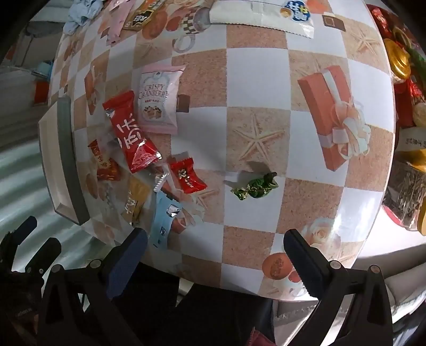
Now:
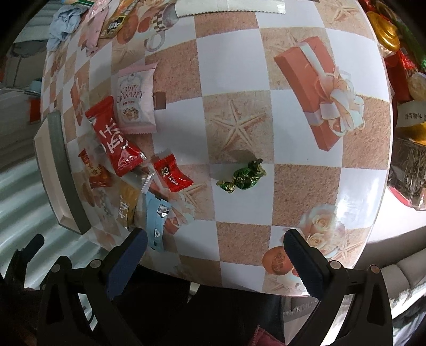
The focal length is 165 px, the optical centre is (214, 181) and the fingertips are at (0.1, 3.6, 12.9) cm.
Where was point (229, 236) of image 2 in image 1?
[234, 239]
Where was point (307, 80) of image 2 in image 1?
[325, 106]
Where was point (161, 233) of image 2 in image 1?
[168, 231]
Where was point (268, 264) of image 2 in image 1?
[267, 269]
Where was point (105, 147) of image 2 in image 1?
[121, 142]
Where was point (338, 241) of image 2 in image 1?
[333, 252]
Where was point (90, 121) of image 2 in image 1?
[108, 113]
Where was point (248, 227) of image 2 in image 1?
[253, 233]
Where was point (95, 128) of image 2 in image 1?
[113, 121]
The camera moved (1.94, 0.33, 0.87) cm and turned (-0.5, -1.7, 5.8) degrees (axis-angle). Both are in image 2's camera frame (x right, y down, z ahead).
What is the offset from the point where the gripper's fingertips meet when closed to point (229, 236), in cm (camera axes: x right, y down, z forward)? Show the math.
Match in image 1: (234, 239)
Lens distortion: small
Without the rotation = (234, 239) rotated by (0.5, 1.7, -5.8) degrees = (245, 235)
Disparity in x = 245 - 229 = 16 px
Pixels from centre = 245 - 214 = 31 px
Depth = (focal length · move right - pixels from centre · move ahead) / disparity = (165 · 1.94 - 31 · 0.87) / 16 = (320.1 - 26.97) / 16 = 293.13 / 16 = 18.3 cm
Right of the camera ≈ 1.7 cm
Down from the camera ≈ 6.3 cm
Offset = (right, down, depth) - fingertips = (1.7, 6.3, 18.3) - (0.1, 3.6, 12.9) = (1.6, 2.7, 5.4) cm
If I closed now, would that point be between the fingertips? no
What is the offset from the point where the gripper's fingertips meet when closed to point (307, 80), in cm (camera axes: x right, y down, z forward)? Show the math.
Match in image 1: (325, 106)
Lens distortion: too large to triangulate
Depth by eye ≈ 10.1 cm
Right of the camera ≈ 7.8 cm
Down from the camera ≈ -8.4 cm
Offset = (right, down, depth) - fingertips = (7.8, -8.4, 10.1) - (0.1, 3.6, 12.9) = (7.7, -12.0, -2.8) cm
If I closed now, would that point be between the fingertips? no
